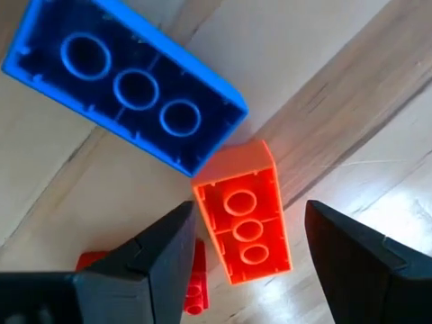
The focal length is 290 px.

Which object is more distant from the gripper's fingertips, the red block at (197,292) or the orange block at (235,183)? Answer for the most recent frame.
the red block
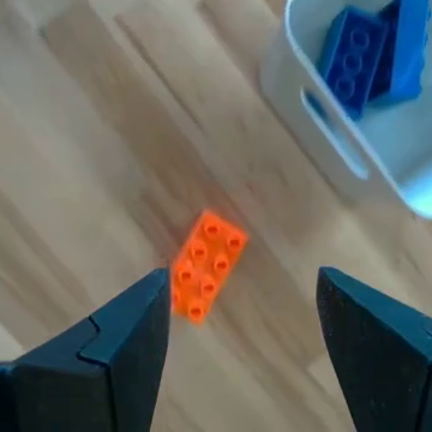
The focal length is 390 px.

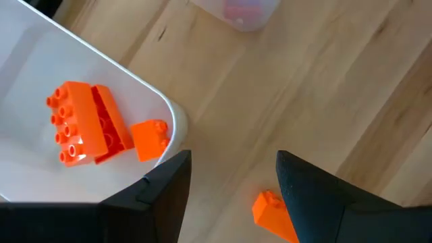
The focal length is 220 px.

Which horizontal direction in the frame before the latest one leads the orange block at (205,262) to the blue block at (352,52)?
right
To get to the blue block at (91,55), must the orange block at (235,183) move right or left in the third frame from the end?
left
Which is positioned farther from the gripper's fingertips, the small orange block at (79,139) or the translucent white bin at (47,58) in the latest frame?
the translucent white bin
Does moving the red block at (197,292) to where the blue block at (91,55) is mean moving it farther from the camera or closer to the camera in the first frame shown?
closer
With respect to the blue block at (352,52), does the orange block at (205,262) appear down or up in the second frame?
down
